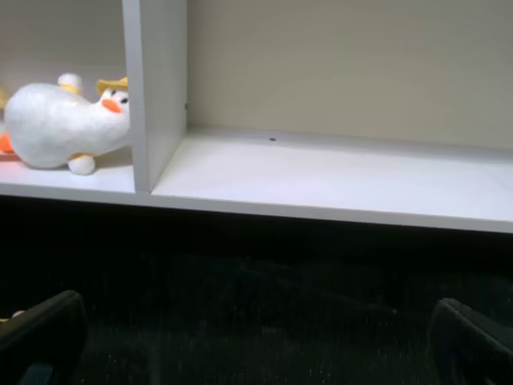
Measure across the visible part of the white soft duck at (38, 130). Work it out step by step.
Physical span ≈ 8.3 cm
Edge pixels: (35, 166), (42, 84)
Span in pixels = √((42 − 35)² + (166 − 84)²) = 82 px
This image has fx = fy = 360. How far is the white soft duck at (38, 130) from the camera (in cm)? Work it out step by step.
Distance from the camera = focal length × physical span / span in pixels = 360 × 8.3 / 82 = 36.4 cm
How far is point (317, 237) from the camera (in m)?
0.455
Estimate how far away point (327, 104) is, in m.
0.501
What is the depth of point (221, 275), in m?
0.390
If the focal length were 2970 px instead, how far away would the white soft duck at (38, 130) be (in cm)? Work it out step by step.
Distance from the camera = focal length × physical span / span in pixels = 2970 × 8.3 / 82 = 300.6 cm
